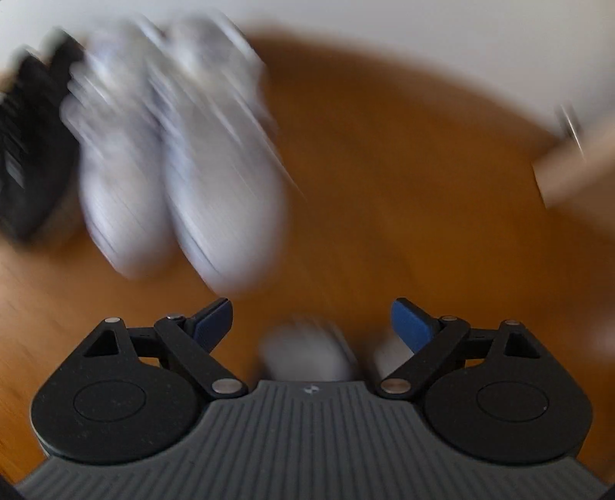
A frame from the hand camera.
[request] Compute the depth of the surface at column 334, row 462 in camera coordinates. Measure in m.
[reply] 0.036 m
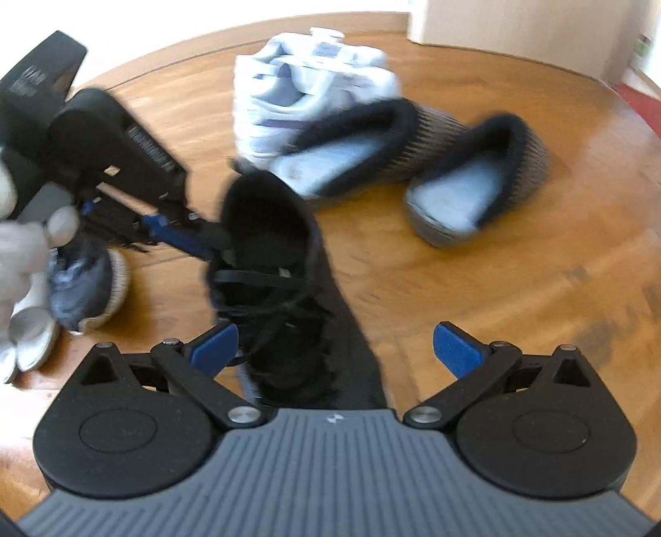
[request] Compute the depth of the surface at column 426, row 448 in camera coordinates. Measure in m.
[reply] 0.045 m
